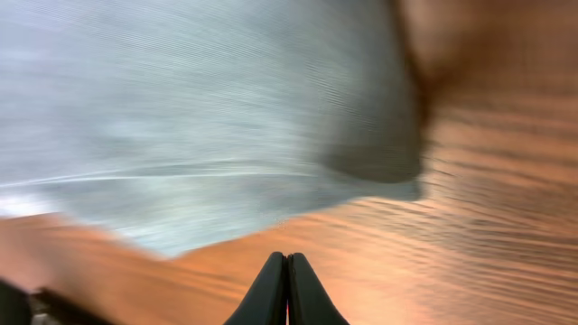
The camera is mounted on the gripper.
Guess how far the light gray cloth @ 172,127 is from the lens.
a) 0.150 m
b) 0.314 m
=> a
